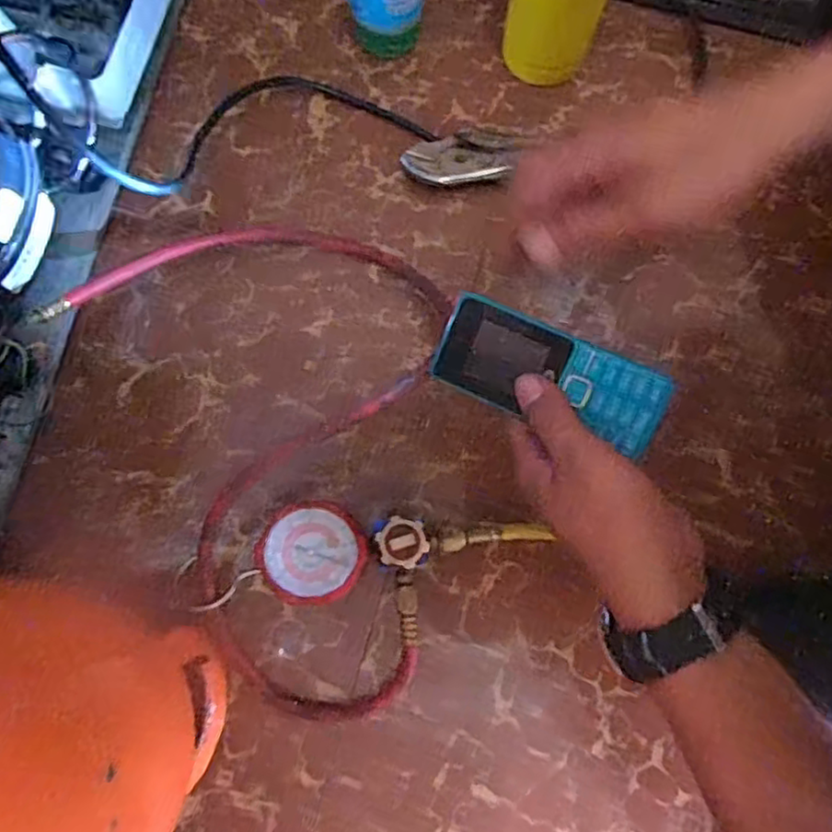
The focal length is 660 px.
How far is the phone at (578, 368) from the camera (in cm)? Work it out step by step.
Edges: (443, 329), (661, 424)
Physical size across the line of sight: about 13.1 cm
Apparent size = sqrt((661 - 443)^2 + (424 - 329)^2) = 238 px
Distance from the camera = focal length * physical size / apparent size = 660 * 13.1 / 238 = 36.3 cm
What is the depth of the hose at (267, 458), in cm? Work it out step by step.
Edges: (308, 231), (308, 719)
Physical size across the line of sight: about 35.0 cm
Apparent size = 719 - 231 = 488 px
Distance from the camera = focal length * physical size / apparent size = 660 * 35.0 / 488 = 47.3 cm
